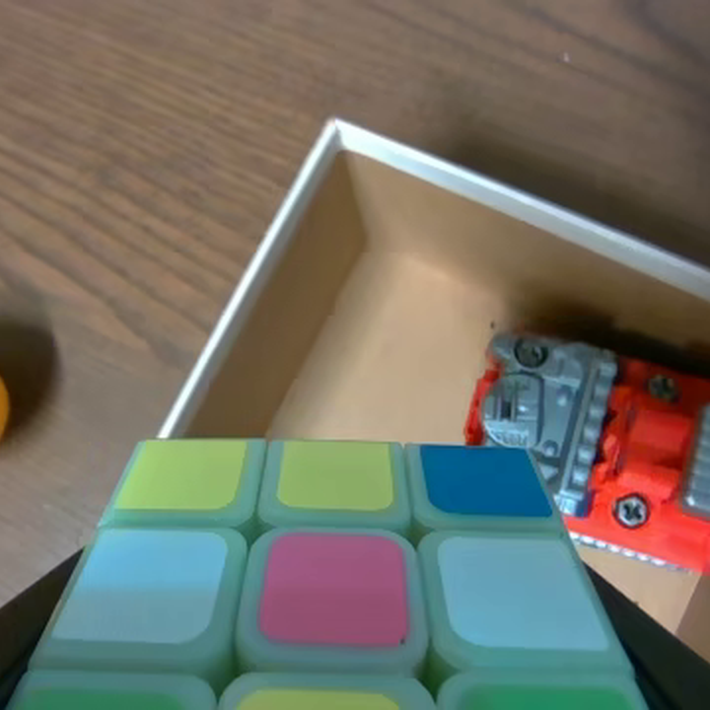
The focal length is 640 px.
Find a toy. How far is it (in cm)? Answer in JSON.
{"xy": [657, 444], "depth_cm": 19.1}
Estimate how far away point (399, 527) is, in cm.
7.8
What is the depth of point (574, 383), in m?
0.204
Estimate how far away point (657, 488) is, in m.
0.187
